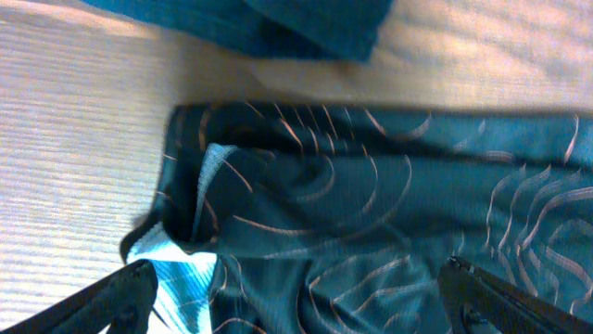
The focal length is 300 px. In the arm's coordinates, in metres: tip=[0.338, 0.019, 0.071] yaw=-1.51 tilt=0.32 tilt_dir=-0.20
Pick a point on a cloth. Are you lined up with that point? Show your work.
Cloth: pixel (321, 199)
Going straight down, the gripper lands at: (286, 213)
Offset right in the image: about 0.019 m
Offset up in the image: about 0.006 m
Image right, in the arm's axes = (cos(yaw), sin(yaw)) = (cos(-1.51), sin(-1.51)) = (0.061, -0.998)
Image up, in the arm's axes = (-sin(yaw), cos(yaw)) = (0.998, 0.061)
Move = offset right * image right + offset up * image up = 0.019 * (0.061, -0.998) + 0.006 * (0.998, 0.061) = (0.007, -0.019) m
Goal = tip + move = (0.338, 0.019) + (0.007, -0.019) = (0.345, 0.000) m
Distance to move = sqrt(0.007^2 + (-0.019)^2) = 0.02025 m
Lined up (within 0.02 m)? 0.02025 >= 0.02, so no
